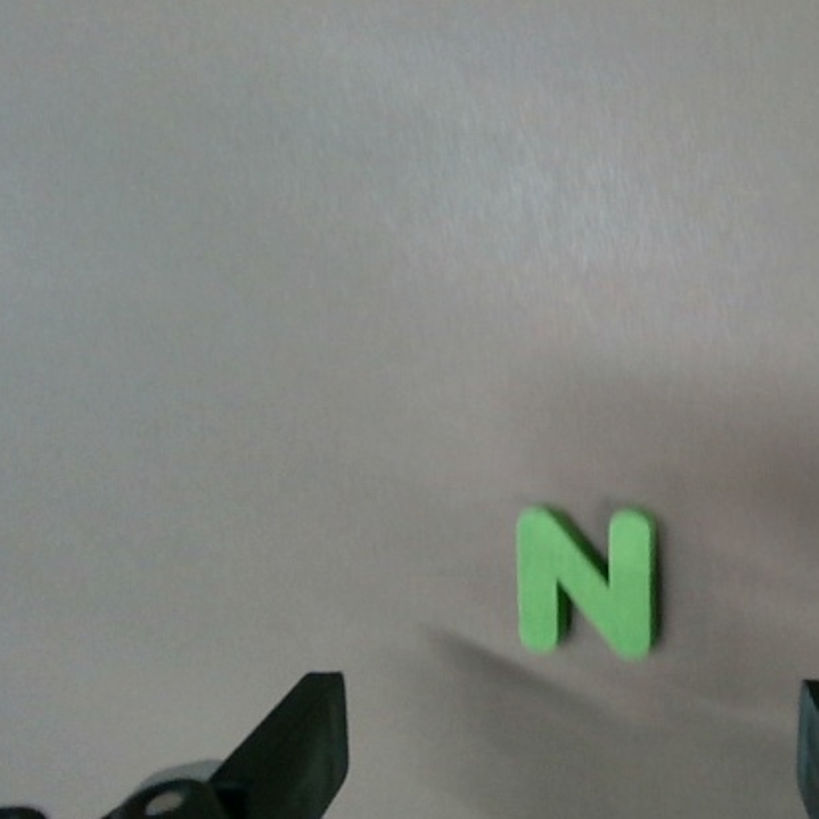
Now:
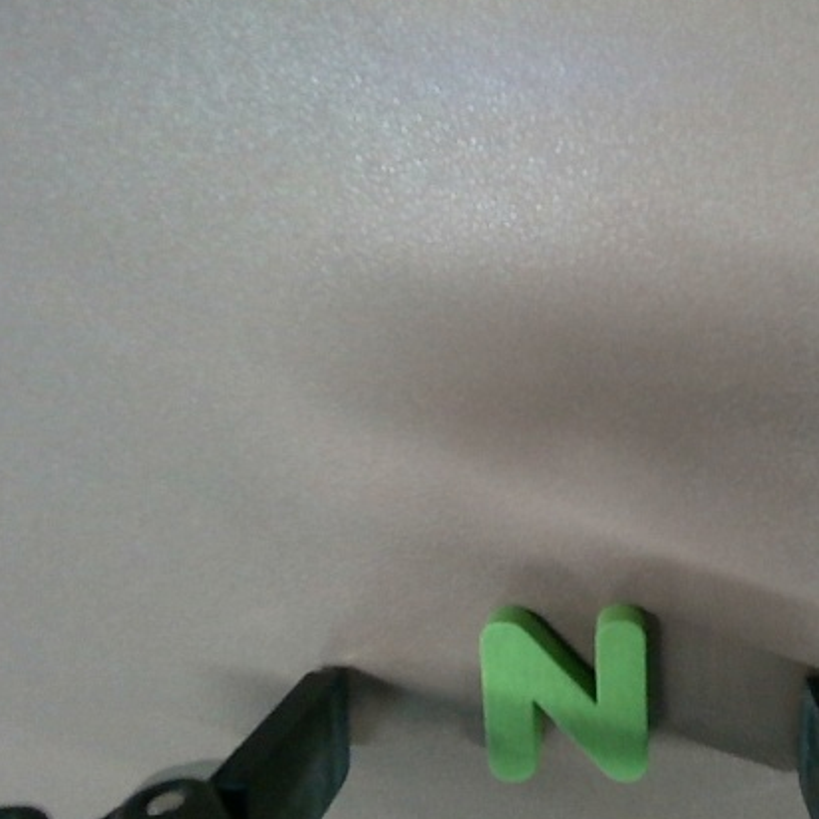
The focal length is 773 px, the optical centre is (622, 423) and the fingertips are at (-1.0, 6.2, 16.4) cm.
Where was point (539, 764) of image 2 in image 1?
[560, 635]
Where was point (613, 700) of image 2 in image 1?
[622, 584]
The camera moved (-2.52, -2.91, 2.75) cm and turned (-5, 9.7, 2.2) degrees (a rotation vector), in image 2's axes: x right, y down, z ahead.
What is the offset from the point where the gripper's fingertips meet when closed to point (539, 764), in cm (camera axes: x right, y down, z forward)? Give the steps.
In image 1: (560, 635)
Lens distortion: small
With the camera's turn undone = (560, 635) rotated by (5, -9.7, -2.2) degrees = (435, 573)
Shift in y = 573 - 764 = -191 px
Pixels from centre = 573 - 423 = 150 px
Depth = (focal length * move down - pixels from centre * move ahead) / shift = (773 * (-2.91) - 150 * 2.75) / (-191) = (-2249.43 - 412.5) / (-191) = -2661.93 / (-191) = 13.9 cm
Right of the camera = (x - centre x) * depth / focal length = (539 - 622) * 13.9 / 773 = -1.5 cm
Down from the camera = (y - centre y) * depth / focal length = (764 - 423) * 13.9 / 773 = 6.1 cm
Offset = (right, down, depth) - fingertips = (-1.5, 6.1, 13.9) - (-1.0, 6.2, 16.4) = (-0.5, -0.1, -2.5) cm
Between the fingers? maybe
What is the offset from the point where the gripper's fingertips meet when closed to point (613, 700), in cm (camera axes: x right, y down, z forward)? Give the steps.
In image 1: (622, 584)
Lens distortion: small
With the camera's turn undone = (622, 584) rotated by (5, -9.7, -2.2) degrees = (496, 519)
Shift in y = 519 - 700 = -181 px
Pixels from centre = 519 - 423 = 96 px
Depth = (focal length * move down - pixels from centre * move ahead) / shift = (773 * (-2.91) - 96 * 2.75) / (-181) = (-2249.43 - 264) / (-181) = -2513.43 / (-181) = 13.9 cm
Right of the camera = (x - centre x) * depth / focal length = (613 - 622) * 13.9 / 773 = -0.2 cm
Down from the camera = (y - centre y) * depth / focal length = (700 - 423) * 13.9 / 773 = 5.0 cm
Offset = (right, down, depth) - fingertips = (-0.2, 5.0, 13.9) - (-1.0, 6.2, 16.4) = (0.8, -1.2, -2.5) cm
Between the fingers? maybe
